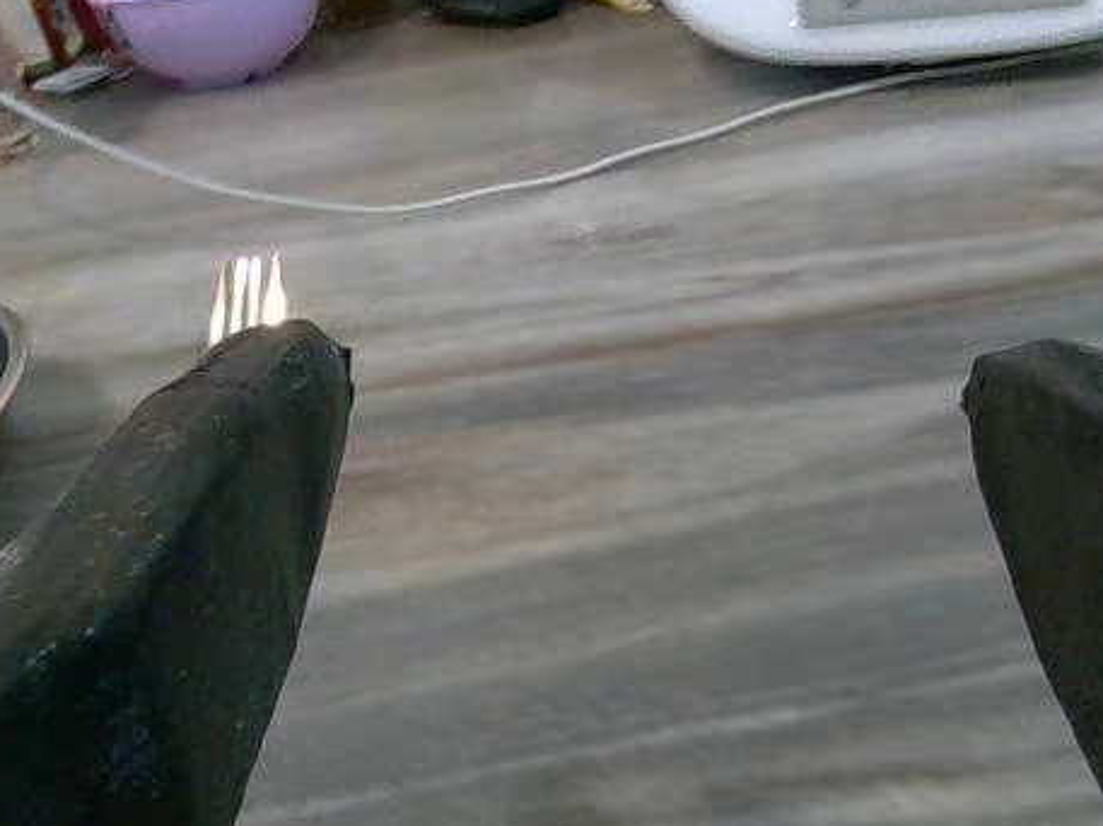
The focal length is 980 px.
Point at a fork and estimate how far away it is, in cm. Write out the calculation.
Pixel: (247, 298)
Edges: (213, 303), (282, 290)
Size in the image = √((282 - 213)² + (303 - 290)²) = 70 px
Actual size ≈ 2.5 cm
Depth = focal length · actual size / size in the image = 980 · 2.5 / 70 = 35.0 cm
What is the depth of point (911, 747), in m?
0.17
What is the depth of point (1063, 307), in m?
0.28
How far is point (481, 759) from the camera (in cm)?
17.9
